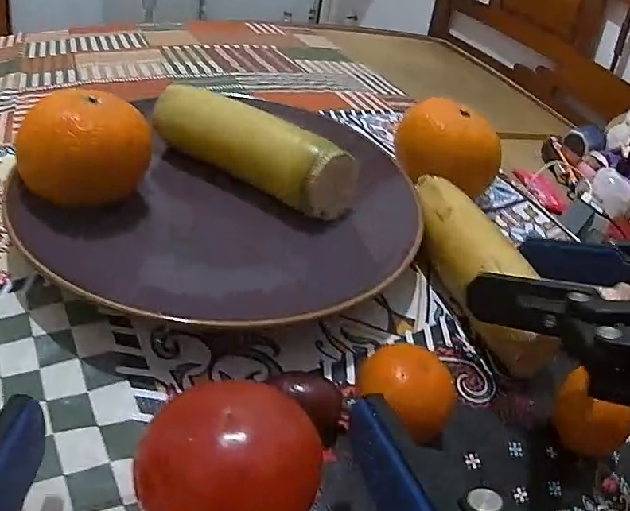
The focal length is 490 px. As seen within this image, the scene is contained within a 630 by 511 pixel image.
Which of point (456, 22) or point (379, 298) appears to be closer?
point (379, 298)

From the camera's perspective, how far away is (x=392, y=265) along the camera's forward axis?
0.639 feet

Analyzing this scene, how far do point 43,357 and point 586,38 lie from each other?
150.7 cm

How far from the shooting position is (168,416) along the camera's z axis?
0.350ft

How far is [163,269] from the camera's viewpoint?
0.614ft

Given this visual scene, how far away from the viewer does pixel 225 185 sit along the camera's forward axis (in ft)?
0.80

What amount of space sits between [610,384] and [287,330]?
0.12 m

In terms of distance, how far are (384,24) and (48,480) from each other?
2.18 meters

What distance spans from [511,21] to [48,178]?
1.60m

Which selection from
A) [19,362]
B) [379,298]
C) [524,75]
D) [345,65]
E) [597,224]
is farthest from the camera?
[524,75]

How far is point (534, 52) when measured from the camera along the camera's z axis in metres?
1.33

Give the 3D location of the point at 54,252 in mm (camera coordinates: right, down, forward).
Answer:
(-99, -2, 168)

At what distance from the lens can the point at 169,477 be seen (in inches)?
3.73

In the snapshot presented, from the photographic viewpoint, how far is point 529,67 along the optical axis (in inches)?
54.26

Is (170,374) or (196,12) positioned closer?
(170,374)

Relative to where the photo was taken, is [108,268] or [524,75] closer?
[108,268]

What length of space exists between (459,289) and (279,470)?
0.14 meters

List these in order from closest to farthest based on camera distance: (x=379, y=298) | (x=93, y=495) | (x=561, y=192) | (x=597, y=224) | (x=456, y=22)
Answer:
(x=93, y=495) < (x=379, y=298) < (x=597, y=224) < (x=561, y=192) < (x=456, y=22)

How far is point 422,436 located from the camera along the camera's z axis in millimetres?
141

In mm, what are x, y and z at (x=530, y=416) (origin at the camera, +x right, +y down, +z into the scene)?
(90, 62, 177)

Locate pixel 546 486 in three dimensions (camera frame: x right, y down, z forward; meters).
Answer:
(0.090, 0.081, 0.151)

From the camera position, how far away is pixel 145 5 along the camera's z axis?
4.995 ft

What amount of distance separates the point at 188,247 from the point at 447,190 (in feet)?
0.42
